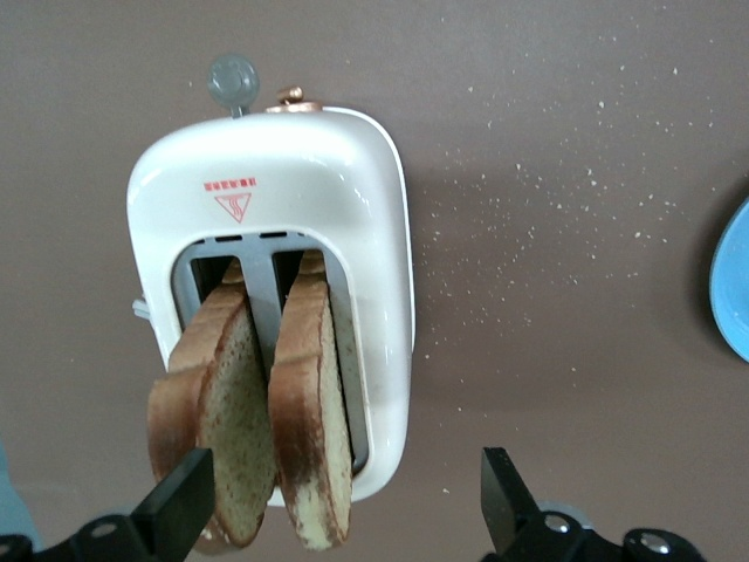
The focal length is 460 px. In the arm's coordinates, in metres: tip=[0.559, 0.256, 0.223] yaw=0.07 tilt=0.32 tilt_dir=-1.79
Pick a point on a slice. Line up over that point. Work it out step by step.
Slice: pixel (306, 398)
Where the gripper would land: (370, 357)
Offset right in the picture ≈ -0.016 m
Offset up in the picture ≈ 0.020 m (measured parallel to the ground, though from here the point appears below the landing spot)
Picture right, in the arm's axes = (cos(yaw), sin(yaw)) = (cos(0.07), sin(0.07)) = (0.998, 0.070)
Picture up, in the arm's axes = (-sin(yaw), cos(yaw)) = (-0.070, 0.998)
Move = offset right × picture right + offset up × picture up = -0.016 × (0.998, 0.070) + 0.020 × (-0.070, 0.998) = (-0.017, 0.019) m
Target = tip + move = (0.559, 0.256) + (-0.017, 0.019) = (0.542, 0.275) m
Distance to move = √((-0.017)² + 0.019²) = 0.025 m
Lined up to begin with (within 0.02 m)? 0.025 ≥ 0.02, so no
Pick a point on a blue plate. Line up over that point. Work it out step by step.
Blue plate: pixel (729, 275)
Where the gripper would land: (370, 357)
Offset right in the picture ≈ 0.266 m
Offset up in the picture ≈ -0.012 m (measured parallel to the ground, though from here the point appears above the landing spot)
Picture right, in the arm's axes = (cos(yaw), sin(yaw)) = (cos(0.07), sin(0.07)) = (0.998, 0.070)
Picture up, in the arm's axes = (-sin(yaw), cos(yaw)) = (-0.070, 0.998)
Move = offset right × picture right + offset up × picture up = 0.266 × (0.998, 0.070) + (-0.012) × (-0.070, 0.998) = (0.266, 0.007) m
Target = tip + move = (0.559, 0.256) + (0.266, 0.007) = (0.825, 0.263) m
Distance to move = √(0.266² + 0.007²) = 0.266 m
Lined up to begin with (within 0.02 m)? 0.266 ≥ 0.02, so no
